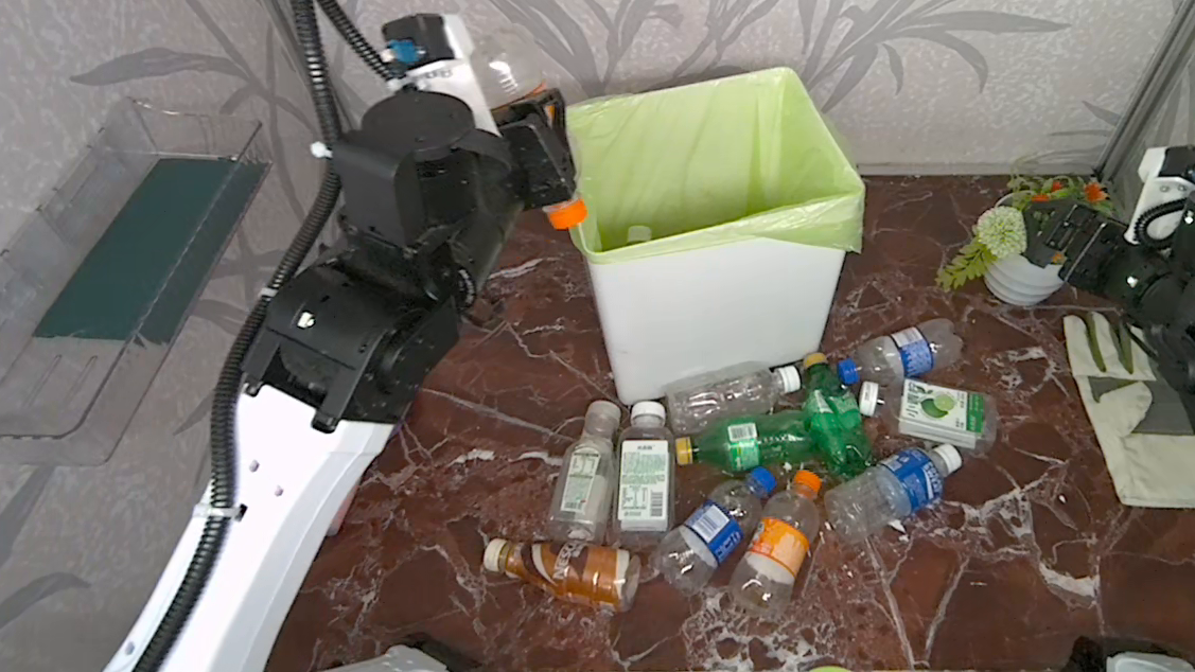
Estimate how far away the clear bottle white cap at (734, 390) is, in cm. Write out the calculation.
Opposite edges: (666, 410), (802, 369)
Actual span ≈ 17.4 cm
Apparent span = √((802 - 666)² + (410 - 369)²) = 142 px
Focal length ≈ 780 px
Distance from the camera = focal length × actual span / apparent span = 780 × 17.4 / 142 = 95.6 cm
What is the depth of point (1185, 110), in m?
1.105
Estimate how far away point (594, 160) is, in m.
0.922
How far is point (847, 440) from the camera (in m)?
0.921
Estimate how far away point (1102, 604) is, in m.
0.835
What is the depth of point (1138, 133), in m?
1.186
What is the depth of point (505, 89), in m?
0.560
